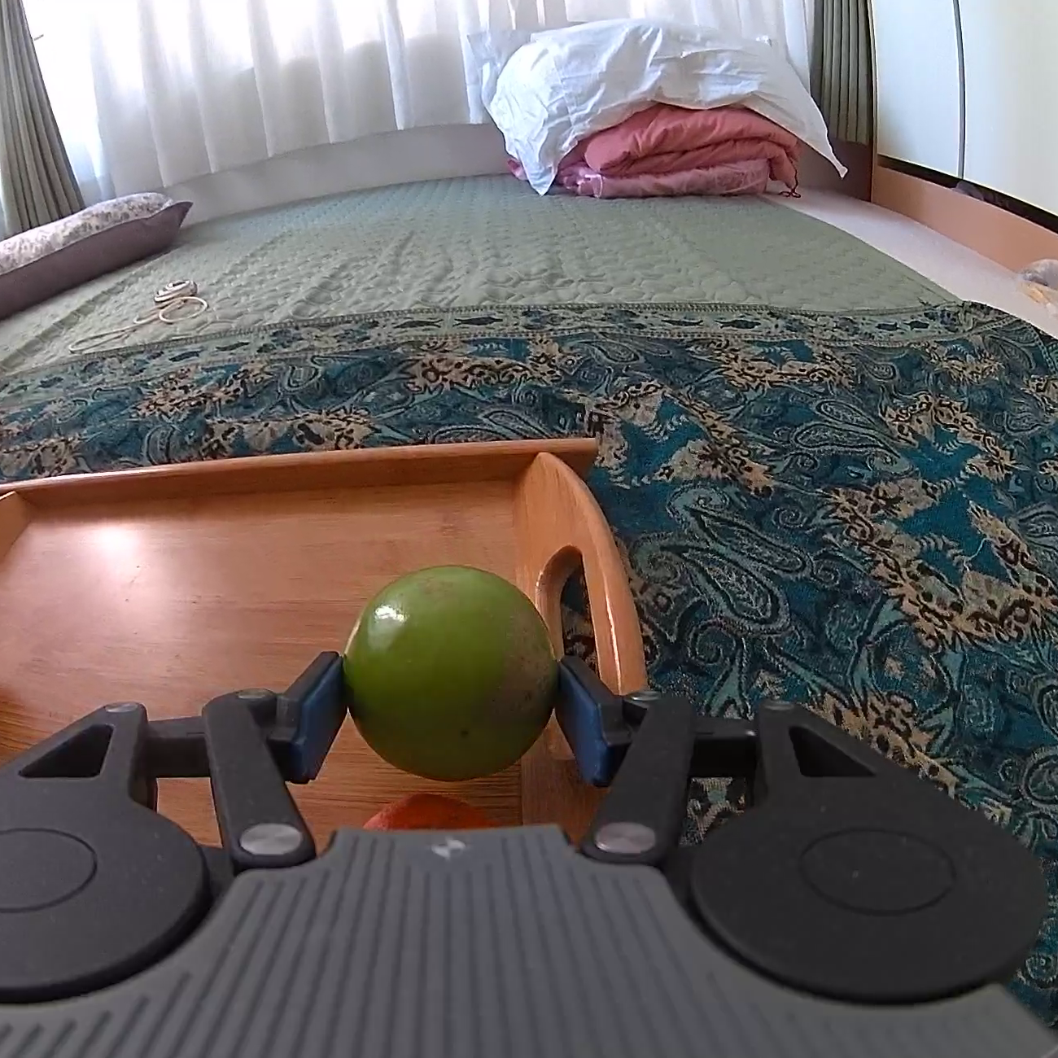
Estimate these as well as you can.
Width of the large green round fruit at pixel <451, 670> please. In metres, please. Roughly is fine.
0.05 metres
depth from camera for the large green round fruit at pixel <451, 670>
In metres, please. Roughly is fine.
0.12 metres
